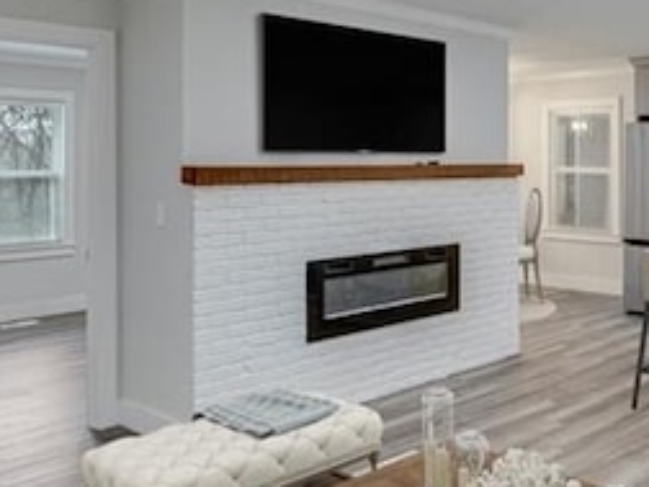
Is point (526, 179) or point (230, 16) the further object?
point (526, 179)

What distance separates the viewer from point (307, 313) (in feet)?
15.2

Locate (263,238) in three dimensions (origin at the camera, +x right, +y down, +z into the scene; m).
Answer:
(-0.30, -0.04, 4.44)

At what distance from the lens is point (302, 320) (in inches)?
183

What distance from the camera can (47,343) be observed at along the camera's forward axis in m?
6.88

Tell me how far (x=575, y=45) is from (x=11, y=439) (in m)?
4.78

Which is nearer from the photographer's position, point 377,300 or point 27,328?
point 377,300

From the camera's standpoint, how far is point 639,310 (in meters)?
6.83

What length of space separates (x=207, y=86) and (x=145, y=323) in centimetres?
134

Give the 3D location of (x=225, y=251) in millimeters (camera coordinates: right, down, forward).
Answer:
(-477, 24, 4297)

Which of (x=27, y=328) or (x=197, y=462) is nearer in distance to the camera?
(x=197, y=462)

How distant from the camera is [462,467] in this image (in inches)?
90.8

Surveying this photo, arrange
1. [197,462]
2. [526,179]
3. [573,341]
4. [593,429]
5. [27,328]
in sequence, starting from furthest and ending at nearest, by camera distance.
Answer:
1. [526,179]
2. [27,328]
3. [573,341]
4. [593,429]
5. [197,462]

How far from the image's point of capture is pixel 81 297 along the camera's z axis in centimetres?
811

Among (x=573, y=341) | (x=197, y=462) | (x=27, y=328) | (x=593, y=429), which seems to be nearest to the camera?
(x=197, y=462)

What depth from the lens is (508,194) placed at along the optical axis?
5639 mm

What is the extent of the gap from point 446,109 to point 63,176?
4.25 meters

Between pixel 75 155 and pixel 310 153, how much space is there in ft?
13.1

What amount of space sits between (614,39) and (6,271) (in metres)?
5.60

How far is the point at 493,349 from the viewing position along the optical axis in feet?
18.5

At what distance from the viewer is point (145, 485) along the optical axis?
2910 millimetres

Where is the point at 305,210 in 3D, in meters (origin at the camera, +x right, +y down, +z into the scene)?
(-0.08, -0.20, 4.59)

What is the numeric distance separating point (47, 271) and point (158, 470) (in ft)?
17.5
